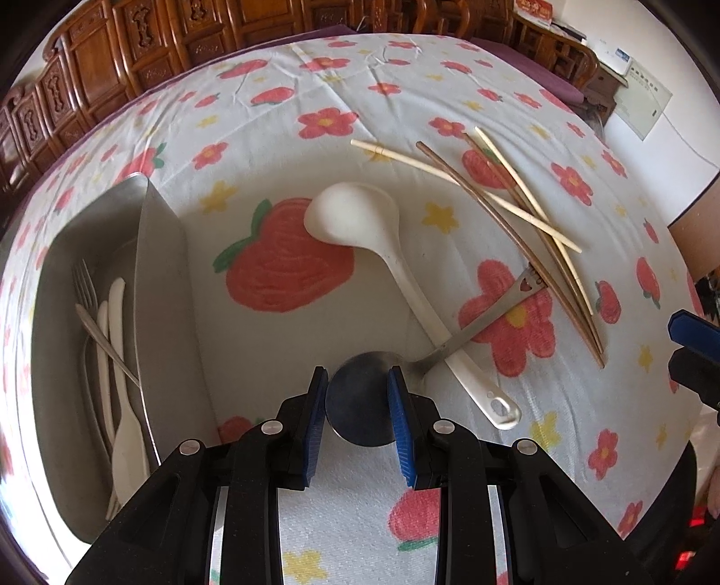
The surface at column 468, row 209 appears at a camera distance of 16.9 centimeters.
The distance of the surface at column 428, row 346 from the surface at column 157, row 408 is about 12.6 centimeters.
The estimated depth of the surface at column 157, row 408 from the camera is 7.7 centimeters.
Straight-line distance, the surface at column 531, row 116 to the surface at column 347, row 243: 31.2 centimeters.
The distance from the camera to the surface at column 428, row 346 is 13.7 centimeters.
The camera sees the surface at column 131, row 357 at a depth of 12.9 centimeters.
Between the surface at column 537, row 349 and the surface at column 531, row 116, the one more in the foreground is the surface at column 537, row 349.
